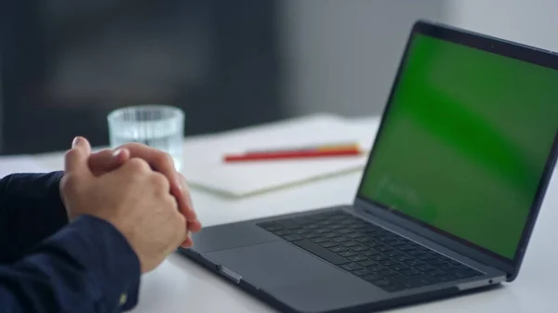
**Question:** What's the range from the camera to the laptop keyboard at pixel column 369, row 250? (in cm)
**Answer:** 125.5 centimeters

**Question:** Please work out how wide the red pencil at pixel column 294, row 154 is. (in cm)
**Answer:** 0.8 centimeters

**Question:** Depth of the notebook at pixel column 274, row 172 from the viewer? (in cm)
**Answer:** 151.0 centimeters

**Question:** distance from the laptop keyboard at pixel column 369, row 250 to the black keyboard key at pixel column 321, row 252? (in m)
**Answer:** 0.044 meters

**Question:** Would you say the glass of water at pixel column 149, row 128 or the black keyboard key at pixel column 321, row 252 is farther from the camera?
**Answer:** the glass of water

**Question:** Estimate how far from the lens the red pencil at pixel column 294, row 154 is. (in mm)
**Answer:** 1561 millimeters

